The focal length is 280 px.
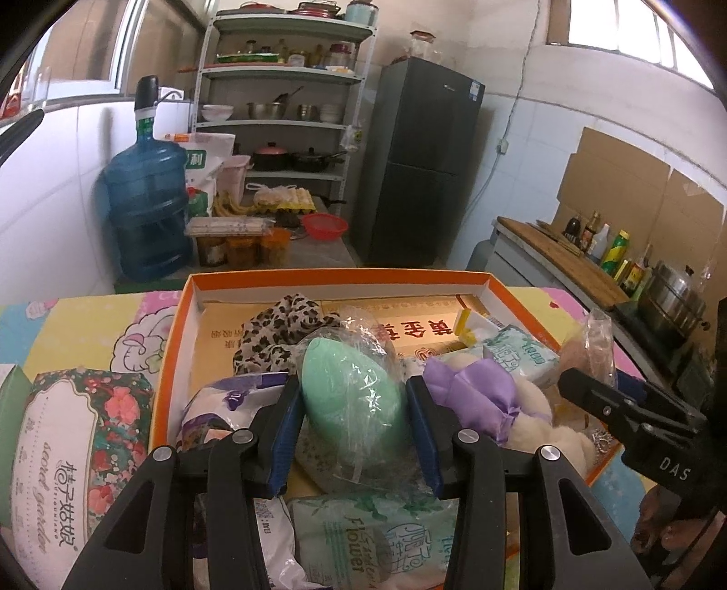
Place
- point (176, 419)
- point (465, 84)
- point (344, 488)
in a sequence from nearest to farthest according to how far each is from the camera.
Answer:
1. point (344, 488)
2. point (176, 419)
3. point (465, 84)

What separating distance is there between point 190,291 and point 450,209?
1982 mm

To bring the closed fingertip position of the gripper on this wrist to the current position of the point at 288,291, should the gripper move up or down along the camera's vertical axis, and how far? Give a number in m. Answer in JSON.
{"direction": "up", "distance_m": 0.050}

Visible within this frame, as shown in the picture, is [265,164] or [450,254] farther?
[450,254]

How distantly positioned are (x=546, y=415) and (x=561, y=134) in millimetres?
1723

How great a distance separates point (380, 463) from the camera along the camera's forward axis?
94 mm

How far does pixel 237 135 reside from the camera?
4.921ft

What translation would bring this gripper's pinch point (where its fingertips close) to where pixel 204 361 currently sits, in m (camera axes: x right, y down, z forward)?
(-0.104, 0.000, 0.037)

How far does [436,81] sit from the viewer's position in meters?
1.189

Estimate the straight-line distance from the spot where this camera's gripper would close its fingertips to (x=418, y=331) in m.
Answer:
0.116

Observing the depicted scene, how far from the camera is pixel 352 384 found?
9.6 centimetres

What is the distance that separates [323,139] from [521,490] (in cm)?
212.6

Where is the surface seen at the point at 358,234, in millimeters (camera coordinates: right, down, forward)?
(1, -558, 2008)

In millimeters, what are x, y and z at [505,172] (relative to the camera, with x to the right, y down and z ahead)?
(960, -896, 1481)

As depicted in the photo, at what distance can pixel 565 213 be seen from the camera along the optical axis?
1113 millimetres

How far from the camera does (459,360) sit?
12.4 centimetres

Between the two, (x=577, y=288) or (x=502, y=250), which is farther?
(x=502, y=250)

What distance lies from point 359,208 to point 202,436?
2.053 meters

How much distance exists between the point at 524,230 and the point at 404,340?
1.002m

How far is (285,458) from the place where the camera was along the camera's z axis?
0.075 meters

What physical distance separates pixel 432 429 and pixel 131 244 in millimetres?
891

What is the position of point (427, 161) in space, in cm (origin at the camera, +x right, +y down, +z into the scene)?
(43.6, -94.2, 155.6)

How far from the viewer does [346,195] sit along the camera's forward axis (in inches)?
78.79

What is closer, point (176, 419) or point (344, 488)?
point (344, 488)

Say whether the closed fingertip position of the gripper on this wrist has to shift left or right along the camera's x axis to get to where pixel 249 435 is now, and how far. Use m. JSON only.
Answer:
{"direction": "left", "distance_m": 0.033}

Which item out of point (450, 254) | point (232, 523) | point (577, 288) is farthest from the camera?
point (450, 254)

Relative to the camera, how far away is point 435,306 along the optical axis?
26.7cm
